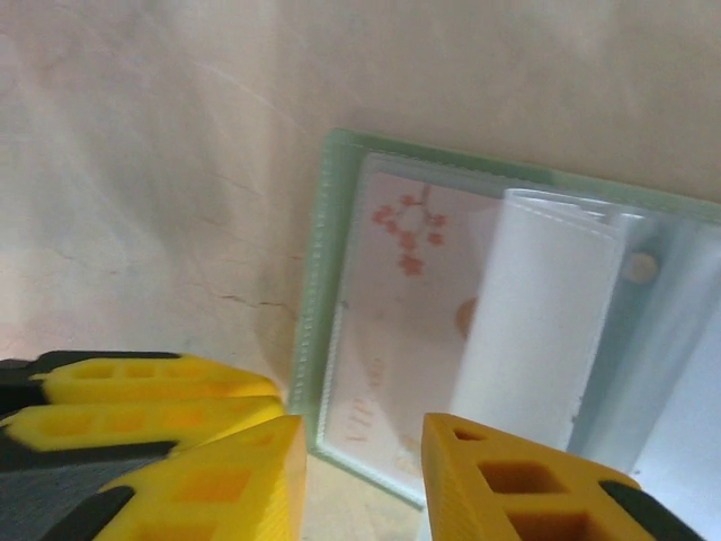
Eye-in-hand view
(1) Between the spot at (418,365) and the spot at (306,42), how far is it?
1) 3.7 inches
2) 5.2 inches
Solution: 1)
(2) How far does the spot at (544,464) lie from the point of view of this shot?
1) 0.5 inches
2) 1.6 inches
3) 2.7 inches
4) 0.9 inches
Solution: 3)
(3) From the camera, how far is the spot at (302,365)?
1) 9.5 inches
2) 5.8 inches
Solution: 2)
